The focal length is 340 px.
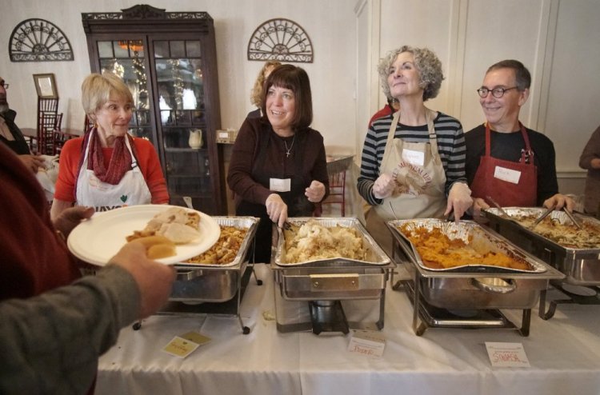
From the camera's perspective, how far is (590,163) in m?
2.74

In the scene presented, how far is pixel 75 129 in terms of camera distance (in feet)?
16.1

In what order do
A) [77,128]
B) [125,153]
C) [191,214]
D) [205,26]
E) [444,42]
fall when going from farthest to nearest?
[77,128], [205,26], [444,42], [125,153], [191,214]

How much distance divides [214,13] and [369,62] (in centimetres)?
242

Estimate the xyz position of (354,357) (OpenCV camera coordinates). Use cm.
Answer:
(17, 49, 106)

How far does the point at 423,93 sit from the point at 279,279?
132 cm

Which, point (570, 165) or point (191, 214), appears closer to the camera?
point (191, 214)

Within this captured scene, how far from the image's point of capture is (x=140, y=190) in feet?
5.82

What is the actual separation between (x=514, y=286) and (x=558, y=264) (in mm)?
359

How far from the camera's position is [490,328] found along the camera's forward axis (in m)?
1.15

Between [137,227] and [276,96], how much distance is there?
103 centimetres

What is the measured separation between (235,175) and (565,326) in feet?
4.87

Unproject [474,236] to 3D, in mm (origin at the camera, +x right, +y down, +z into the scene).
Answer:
(740, 165, 1464)

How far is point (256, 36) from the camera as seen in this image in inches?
175

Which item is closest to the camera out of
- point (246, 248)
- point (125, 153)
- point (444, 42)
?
point (246, 248)

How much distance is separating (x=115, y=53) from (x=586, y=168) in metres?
5.00

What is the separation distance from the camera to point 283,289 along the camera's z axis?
110cm

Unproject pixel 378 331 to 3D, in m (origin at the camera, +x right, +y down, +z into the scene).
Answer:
(0.26, 0.45, 1.17)

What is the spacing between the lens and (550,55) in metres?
3.04

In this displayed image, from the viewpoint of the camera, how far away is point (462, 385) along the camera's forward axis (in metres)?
1.01

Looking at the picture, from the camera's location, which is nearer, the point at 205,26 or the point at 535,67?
the point at 535,67

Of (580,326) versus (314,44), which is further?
(314,44)

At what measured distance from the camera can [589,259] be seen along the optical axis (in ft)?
3.78
